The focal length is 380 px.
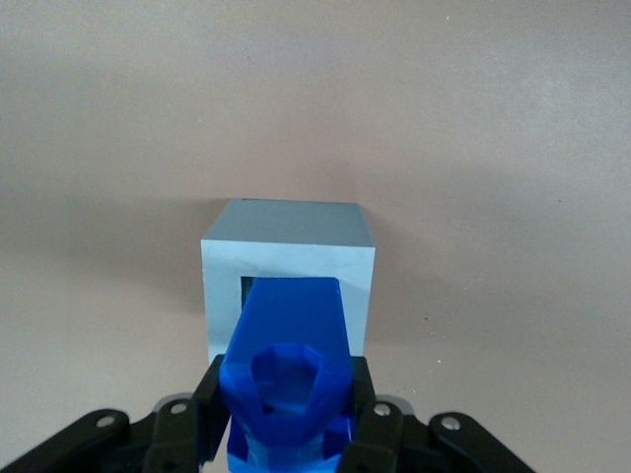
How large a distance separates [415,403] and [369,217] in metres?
0.18

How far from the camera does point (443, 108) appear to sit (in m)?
0.25

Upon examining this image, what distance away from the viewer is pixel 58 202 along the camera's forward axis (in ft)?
0.87

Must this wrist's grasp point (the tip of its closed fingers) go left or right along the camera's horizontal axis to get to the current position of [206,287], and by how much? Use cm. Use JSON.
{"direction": "left", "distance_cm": 5.1}

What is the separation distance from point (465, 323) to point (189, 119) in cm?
26.0

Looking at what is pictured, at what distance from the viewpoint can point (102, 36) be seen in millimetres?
230

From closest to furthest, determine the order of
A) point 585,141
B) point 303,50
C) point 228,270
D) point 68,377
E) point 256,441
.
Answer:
1. point 256,441
2. point 228,270
3. point 303,50
4. point 585,141
5. point 68,377

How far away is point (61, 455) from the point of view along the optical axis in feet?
0.28

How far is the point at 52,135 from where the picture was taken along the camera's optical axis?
0.25 meters

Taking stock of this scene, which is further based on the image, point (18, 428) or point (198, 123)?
point (18, 428)

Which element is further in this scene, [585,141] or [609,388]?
[609,388]

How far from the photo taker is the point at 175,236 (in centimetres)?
27.7

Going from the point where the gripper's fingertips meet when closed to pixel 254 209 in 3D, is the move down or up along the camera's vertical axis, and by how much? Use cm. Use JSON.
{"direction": "up", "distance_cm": 7.1}

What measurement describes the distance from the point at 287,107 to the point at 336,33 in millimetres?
54

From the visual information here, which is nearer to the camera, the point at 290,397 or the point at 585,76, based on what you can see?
the point at 290,397

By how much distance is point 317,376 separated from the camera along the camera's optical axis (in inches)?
5.19

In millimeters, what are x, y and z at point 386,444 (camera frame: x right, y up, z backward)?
(16, -50, -91)

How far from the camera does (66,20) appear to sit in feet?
0.74

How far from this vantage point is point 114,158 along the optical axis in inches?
10.07

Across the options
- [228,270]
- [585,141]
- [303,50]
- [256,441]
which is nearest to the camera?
[256,441]

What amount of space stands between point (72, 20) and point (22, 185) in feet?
0.38

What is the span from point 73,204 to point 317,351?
223 mm

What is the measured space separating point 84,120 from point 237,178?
10.5 centimetres

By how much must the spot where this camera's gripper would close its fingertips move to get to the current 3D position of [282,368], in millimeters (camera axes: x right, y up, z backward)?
(-5, 2, 8)

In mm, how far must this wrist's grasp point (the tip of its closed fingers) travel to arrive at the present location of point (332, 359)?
24

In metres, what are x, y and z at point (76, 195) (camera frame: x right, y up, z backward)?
(-0.171, 0.029, -0.264)

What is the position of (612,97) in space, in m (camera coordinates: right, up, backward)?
(0.195, 0.093, -0.251)
